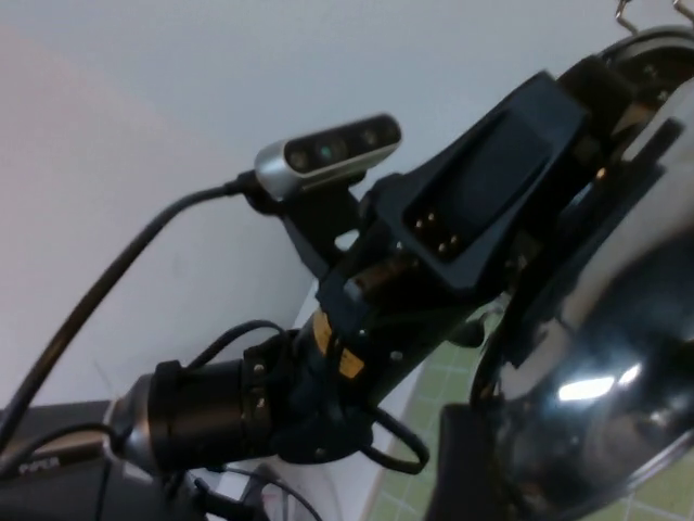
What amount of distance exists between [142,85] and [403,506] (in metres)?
0.662

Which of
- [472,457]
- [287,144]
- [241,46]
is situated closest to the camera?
[472,457]

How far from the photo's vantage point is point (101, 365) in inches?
42.83

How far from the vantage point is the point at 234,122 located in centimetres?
105.7

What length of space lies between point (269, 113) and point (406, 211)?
84.8cm

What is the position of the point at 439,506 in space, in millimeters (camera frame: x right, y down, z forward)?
(12, 29, 82)

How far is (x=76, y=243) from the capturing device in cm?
96.0

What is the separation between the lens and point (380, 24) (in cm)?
79.1

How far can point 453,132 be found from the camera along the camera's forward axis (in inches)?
37.16

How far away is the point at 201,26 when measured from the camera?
34.05 inches

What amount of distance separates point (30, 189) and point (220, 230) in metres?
0.288

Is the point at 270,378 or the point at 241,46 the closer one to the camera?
the point at 270,378

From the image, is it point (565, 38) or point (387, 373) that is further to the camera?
point (565, 38)

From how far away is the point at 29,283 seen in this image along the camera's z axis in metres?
0.954

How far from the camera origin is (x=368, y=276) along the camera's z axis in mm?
250

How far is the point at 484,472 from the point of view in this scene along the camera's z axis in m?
0.090

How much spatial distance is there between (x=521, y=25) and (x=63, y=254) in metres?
0.687

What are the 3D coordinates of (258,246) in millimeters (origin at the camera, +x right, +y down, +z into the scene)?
(-148, -48, 1126)

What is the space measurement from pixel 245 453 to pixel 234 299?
80.0cm

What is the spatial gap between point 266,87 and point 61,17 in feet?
0.956

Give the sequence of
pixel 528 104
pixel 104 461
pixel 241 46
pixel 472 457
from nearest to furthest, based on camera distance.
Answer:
pixel 472 457, pixel 528 104, pixel 104 461, pixel 241 46

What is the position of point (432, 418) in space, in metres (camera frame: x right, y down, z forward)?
(0.094, 0.155, 0.710)

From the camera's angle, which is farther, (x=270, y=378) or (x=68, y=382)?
(x=68, y=382)
